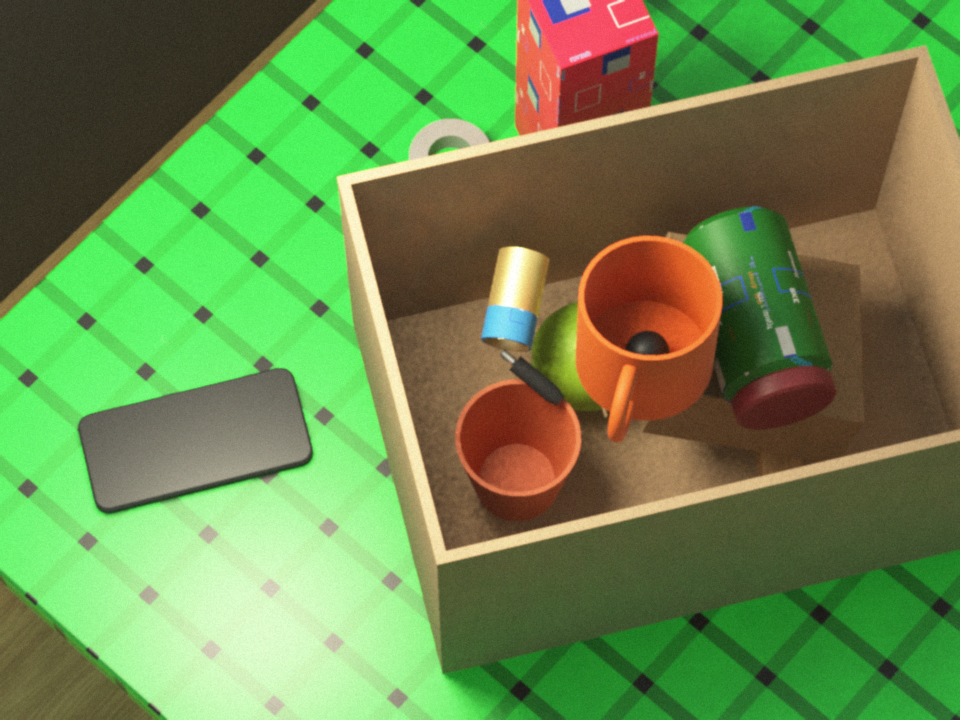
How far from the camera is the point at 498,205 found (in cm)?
183.1

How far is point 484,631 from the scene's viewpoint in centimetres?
179.5

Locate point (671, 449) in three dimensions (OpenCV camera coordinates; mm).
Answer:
(129, 60, 1915)

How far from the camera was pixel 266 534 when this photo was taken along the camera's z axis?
74.62 inches

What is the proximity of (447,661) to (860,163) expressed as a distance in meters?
0.434

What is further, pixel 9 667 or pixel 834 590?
pixel 9 667

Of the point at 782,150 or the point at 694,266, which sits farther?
the point at 782,150

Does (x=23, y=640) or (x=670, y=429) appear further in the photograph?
(x=23, y=640)

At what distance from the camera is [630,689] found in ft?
6.079

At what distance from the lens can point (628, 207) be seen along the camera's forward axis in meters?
1.883

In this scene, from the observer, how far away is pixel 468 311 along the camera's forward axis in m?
1.956

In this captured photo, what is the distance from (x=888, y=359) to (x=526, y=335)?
27.9 centimetres

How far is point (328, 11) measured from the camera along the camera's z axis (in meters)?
2.052

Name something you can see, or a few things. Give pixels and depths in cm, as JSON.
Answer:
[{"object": "battery", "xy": [515, 299], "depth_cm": 181.6}, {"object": "phone", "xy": [195, 440], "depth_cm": 191.3}]

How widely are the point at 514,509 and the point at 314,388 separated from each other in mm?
175

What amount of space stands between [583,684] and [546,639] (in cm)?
4.0

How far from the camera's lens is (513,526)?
1.894m

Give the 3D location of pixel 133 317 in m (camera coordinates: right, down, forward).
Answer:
(-0.238, -0.029, 1.957)
